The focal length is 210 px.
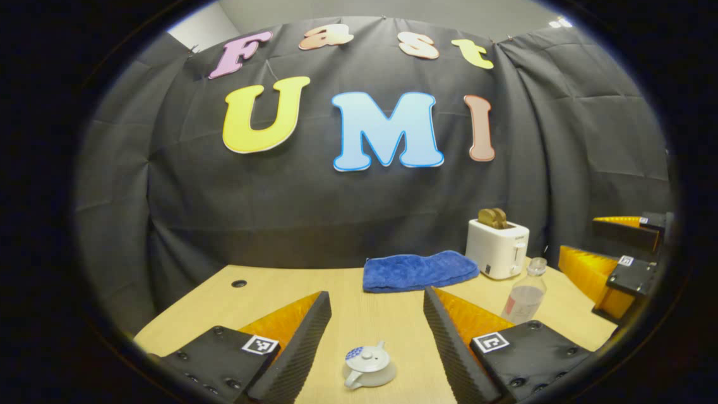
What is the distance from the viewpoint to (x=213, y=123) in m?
0.569

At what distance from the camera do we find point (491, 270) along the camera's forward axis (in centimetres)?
46.5

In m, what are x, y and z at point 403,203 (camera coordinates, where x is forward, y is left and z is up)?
(0.655, -0.148, -0.007)

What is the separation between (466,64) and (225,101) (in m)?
1.050

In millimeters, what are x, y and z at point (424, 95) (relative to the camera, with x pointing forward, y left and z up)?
(622, -234, 449)

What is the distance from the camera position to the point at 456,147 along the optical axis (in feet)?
2.102

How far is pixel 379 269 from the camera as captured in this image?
60.4cm

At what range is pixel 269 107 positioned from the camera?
1.976 ft

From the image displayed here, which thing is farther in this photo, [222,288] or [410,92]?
[410,92]

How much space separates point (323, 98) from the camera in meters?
0.626

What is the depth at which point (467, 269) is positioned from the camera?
511 mm

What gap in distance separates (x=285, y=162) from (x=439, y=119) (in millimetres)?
566

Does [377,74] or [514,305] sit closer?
[514,305]

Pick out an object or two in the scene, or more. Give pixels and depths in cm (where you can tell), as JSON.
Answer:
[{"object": "lidded teapot", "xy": [368, 367]}, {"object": "water bottle", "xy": [524, 299]}, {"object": "toaster", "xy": [496, 248], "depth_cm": 45.3}, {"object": "bench", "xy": [274, 286], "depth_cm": 55.3}]

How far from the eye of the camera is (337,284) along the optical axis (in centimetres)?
57.0

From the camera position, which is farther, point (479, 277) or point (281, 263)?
point (281, 263)

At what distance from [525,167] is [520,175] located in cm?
5.2

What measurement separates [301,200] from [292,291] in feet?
1.071
